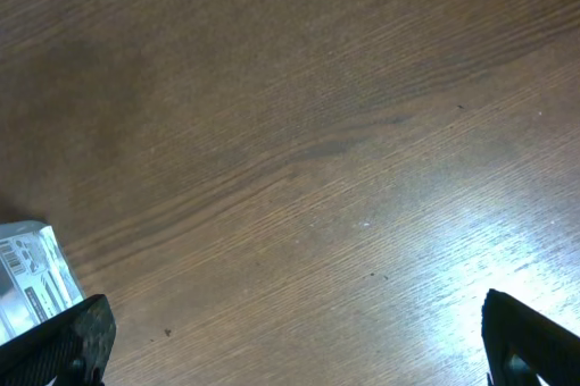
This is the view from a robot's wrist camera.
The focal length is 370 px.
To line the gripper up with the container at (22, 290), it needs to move 6.0 in to the left.
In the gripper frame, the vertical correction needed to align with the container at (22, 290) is 3.0 in down.
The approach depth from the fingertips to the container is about 3.7 in.
